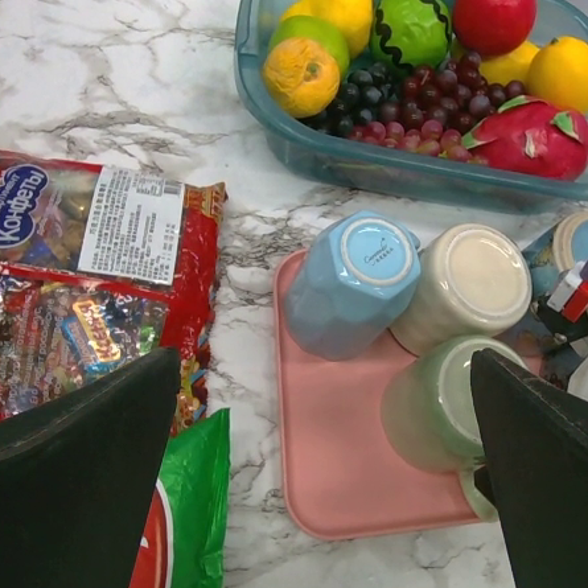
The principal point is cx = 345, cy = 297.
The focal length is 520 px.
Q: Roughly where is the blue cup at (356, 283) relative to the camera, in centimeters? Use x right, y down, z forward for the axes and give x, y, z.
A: 0.6, -0.8, 31.4
